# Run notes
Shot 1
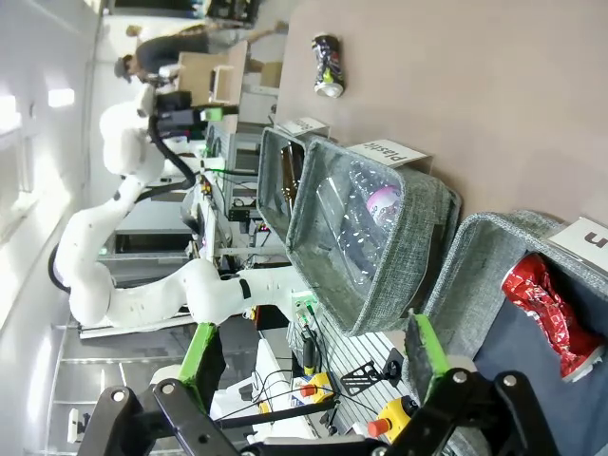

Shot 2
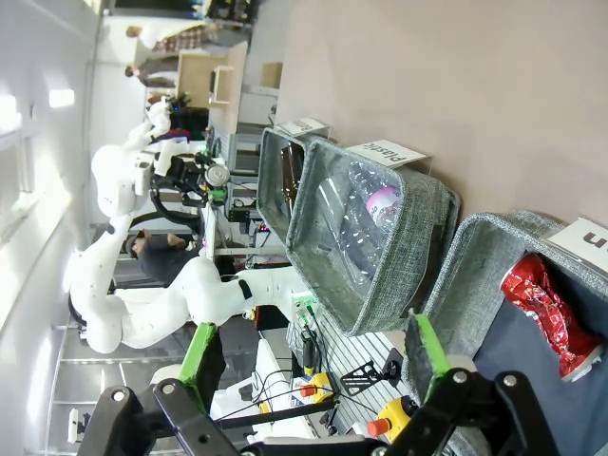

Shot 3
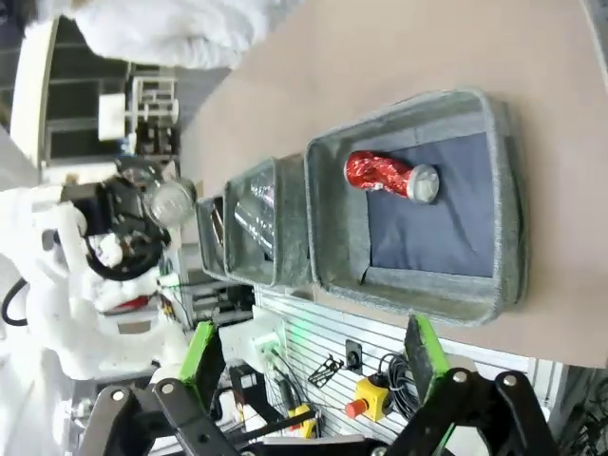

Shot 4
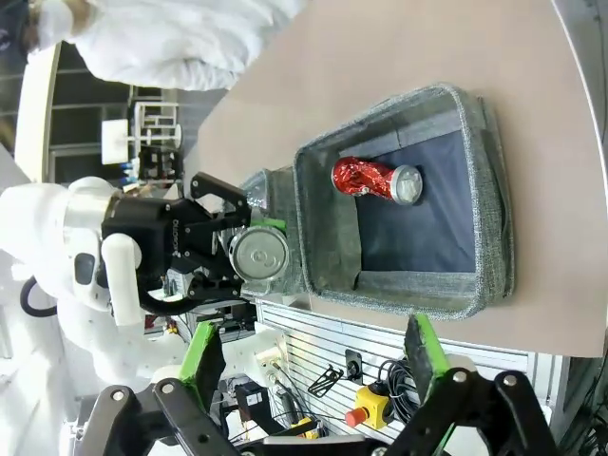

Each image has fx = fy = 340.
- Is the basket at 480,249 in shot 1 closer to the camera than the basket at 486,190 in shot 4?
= No
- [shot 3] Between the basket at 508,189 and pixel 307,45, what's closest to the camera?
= basket at 508,189
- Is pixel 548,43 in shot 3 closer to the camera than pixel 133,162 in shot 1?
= Yes
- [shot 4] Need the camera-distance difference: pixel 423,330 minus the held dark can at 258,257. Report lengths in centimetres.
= -21.6
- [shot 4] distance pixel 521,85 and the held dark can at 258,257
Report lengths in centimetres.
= 32.3
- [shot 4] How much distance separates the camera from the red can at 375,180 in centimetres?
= 41.7
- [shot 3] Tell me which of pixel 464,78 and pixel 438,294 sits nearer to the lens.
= pixel 464,78
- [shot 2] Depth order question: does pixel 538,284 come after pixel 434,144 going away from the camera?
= No
